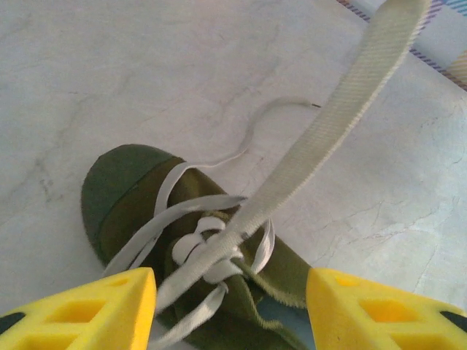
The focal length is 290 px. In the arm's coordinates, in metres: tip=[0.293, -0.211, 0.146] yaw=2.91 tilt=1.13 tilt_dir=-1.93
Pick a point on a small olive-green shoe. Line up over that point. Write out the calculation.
Small olive-green shoe: at (124, 180)
Spot straight below the gripper: (197, 324)
Offset right in the image ≈ -0.055 m
Offset up in the image ≈ 0.093 m
Image right, in the arm's axes = (cos(yaw), sin(yaw)) = (cos(2.91), sin(2.91)) = (-0.973, 0.230)
Image up, in the arm's axes = (-sin(yaw), cos(yaw)) = (-0.230, -0.973)
Move = offset right · image right + offset up · image up = -0.055 · (-0.973, 0.230) + 0.093 · (-0.230, -0.973) = (0.032, -0.103) m
Goal = tip + move = (0.293, -0.211) + (0.032, -0.103) = (0.325, -0.314) m
Distance to move = √(0.032² + (-0.103)²) = 0.108 m
Lined up already (within 0.02 m)? 0.108 ≥ 0.02, so no
